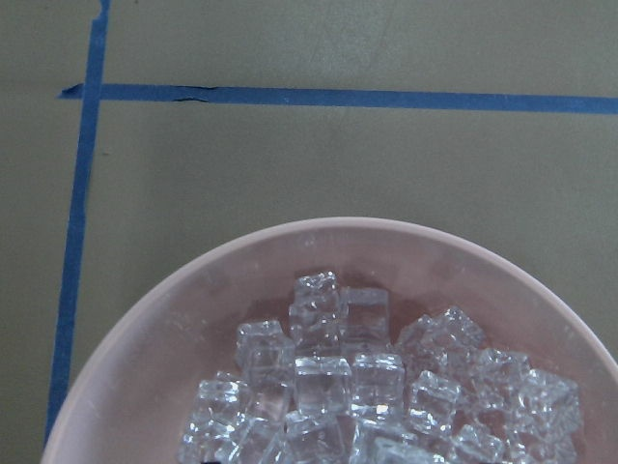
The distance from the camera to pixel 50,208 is 10.0 in.
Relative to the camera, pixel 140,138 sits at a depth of 10.2 in.
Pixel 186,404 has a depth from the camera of 7.9 in.
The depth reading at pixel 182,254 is 9.8 in.
